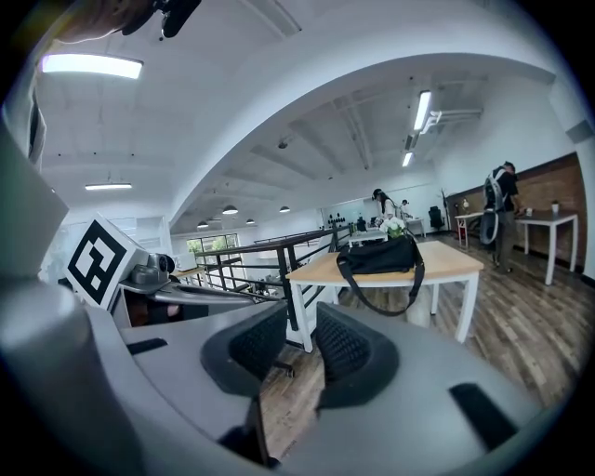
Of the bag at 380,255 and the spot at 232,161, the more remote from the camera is the spot at 232,161.
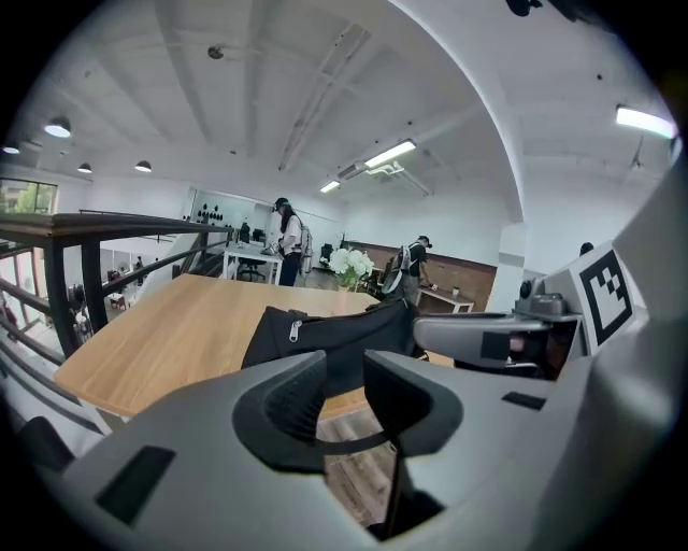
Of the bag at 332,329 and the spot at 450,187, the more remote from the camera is the spot at 450,187.
